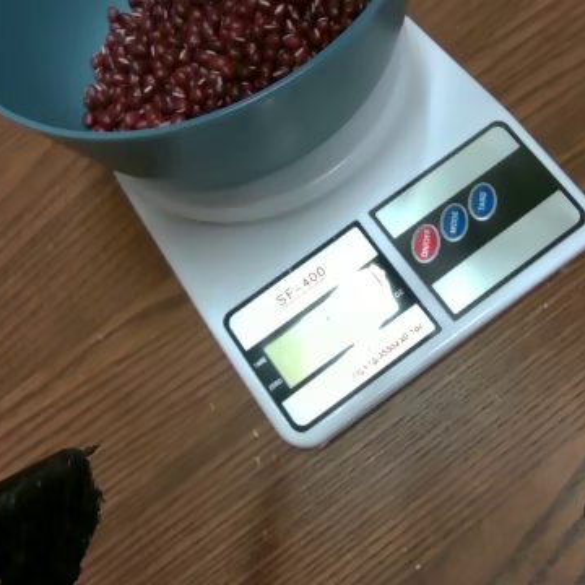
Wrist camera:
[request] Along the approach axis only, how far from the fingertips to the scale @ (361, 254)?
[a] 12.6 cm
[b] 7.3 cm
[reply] a
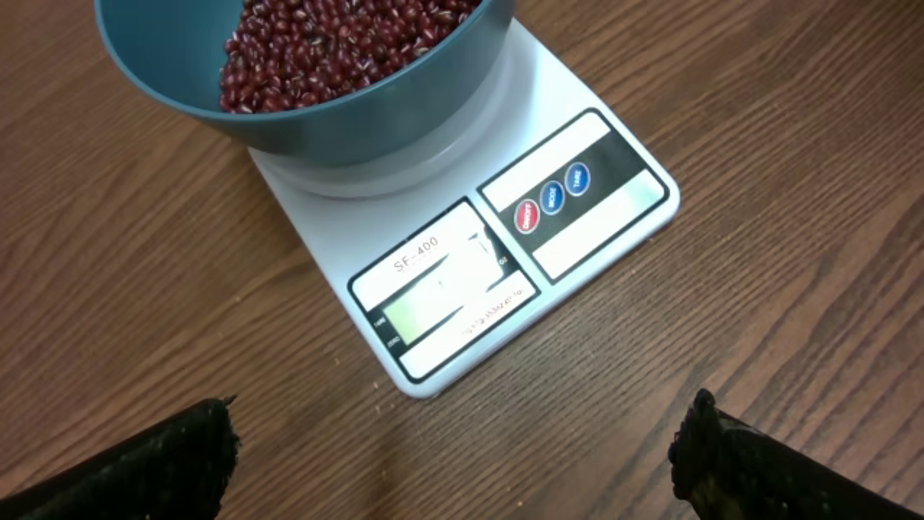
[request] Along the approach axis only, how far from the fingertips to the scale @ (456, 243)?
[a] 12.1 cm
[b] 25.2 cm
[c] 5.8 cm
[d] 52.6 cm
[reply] a
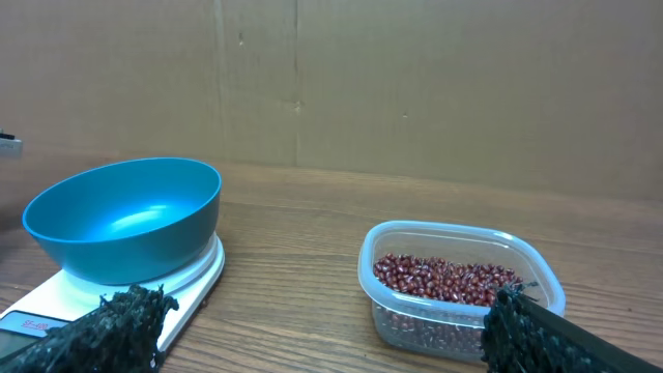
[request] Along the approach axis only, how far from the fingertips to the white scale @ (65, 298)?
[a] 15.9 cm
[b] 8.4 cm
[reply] a
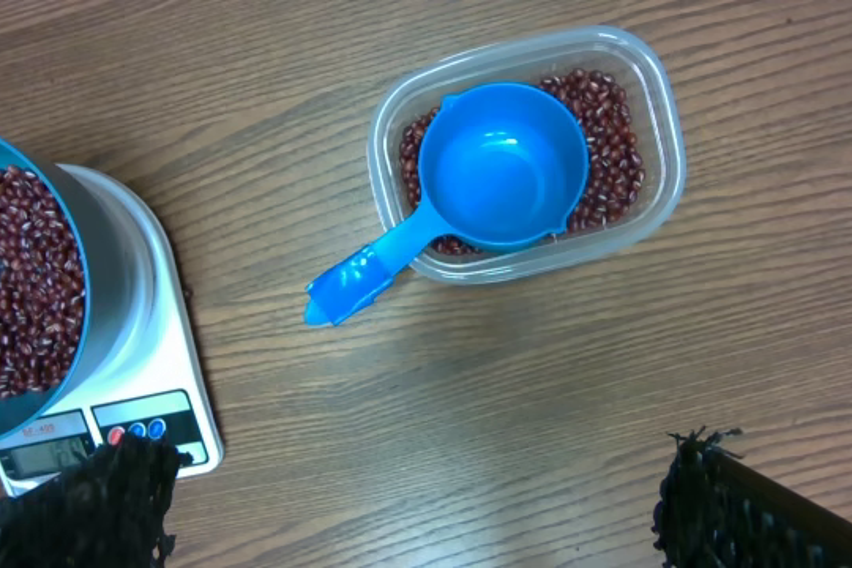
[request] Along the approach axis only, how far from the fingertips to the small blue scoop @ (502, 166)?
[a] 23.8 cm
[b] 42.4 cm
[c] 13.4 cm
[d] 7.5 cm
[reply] a
